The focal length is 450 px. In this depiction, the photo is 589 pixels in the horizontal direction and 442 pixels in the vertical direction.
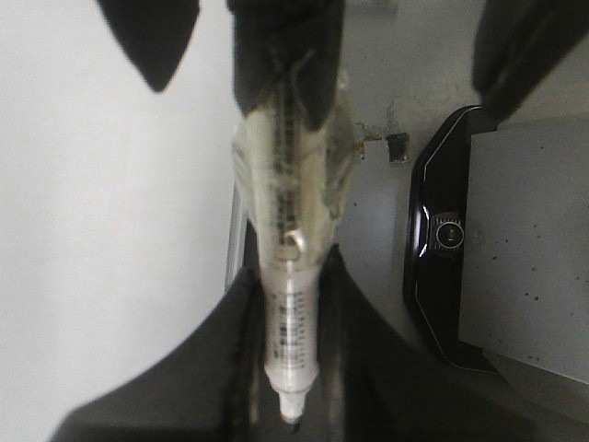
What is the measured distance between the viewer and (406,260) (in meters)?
1.009

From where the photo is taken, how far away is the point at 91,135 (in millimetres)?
306

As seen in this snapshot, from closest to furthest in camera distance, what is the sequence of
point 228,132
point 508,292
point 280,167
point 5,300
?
point 280,167, point 5,300, point 228,132, point 508,292

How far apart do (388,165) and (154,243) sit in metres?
0.768

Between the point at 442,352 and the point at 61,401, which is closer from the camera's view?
the point at 61,401

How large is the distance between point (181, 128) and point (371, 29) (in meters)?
0.816

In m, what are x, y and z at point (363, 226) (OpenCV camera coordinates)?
(0.157, 0.059, 1.040)

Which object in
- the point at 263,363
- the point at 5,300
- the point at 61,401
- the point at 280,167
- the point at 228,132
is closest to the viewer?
the point at 280,167

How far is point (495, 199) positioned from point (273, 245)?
0.693 metres

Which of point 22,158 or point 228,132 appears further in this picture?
point 228,132

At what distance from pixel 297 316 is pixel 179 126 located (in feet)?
0.918

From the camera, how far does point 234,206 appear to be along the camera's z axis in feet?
1.324

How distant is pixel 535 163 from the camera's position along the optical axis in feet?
2.028

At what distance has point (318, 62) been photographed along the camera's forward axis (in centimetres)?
8.1

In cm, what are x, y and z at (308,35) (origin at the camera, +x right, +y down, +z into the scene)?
(0.2, -2.8, 7.8)

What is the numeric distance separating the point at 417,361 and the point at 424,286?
2.880 ft

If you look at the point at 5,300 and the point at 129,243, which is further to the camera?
the point at 129,243

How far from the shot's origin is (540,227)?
59.1 centimetres

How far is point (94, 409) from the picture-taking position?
0.059 metres

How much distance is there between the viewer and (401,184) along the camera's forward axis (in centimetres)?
102.9

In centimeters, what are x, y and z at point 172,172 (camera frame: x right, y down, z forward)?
(-9.7, -2.2, 35.6)

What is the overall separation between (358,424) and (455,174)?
34.21 inches

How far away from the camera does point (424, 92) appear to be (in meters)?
1.026
